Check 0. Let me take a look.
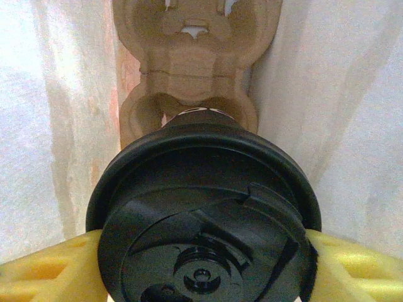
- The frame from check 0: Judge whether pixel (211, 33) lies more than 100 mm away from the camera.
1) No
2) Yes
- 2)
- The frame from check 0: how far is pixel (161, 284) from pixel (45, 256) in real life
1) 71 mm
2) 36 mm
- 2)
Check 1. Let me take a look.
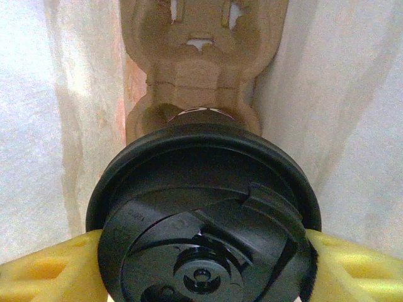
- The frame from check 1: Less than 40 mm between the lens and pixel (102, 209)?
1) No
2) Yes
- 1)
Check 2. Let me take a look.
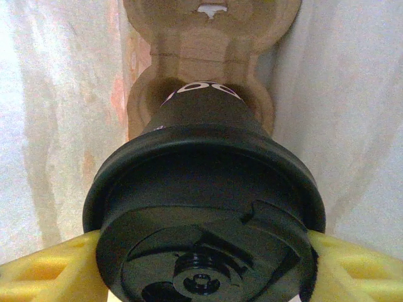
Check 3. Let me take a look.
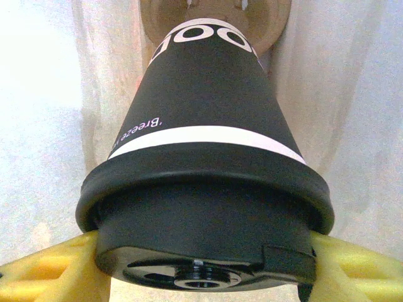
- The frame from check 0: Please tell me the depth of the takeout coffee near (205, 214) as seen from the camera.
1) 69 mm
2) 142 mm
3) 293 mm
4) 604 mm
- 1)
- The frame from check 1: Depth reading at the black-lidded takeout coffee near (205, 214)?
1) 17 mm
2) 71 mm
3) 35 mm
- 2)
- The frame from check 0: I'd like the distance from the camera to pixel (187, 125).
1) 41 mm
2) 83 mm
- 2)
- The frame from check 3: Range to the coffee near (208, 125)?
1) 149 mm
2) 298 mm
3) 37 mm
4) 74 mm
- 4)
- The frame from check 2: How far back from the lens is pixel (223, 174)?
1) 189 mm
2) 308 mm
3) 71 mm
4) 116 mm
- 3)
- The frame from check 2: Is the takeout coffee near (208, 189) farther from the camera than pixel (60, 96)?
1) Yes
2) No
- 2)
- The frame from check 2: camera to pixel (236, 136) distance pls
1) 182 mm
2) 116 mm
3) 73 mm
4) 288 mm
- 3)
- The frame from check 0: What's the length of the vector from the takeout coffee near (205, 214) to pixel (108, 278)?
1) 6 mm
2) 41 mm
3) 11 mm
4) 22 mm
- 2)
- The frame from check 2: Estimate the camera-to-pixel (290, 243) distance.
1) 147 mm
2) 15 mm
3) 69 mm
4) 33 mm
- 3)
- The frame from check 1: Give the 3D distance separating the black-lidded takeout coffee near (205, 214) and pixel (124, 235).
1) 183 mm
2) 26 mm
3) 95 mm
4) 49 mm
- 2)
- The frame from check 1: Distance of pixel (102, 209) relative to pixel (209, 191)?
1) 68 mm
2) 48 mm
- 2)
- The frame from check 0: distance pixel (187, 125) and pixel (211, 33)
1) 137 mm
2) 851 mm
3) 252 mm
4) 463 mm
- 1)
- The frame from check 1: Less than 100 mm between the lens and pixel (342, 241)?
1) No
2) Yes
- 2)
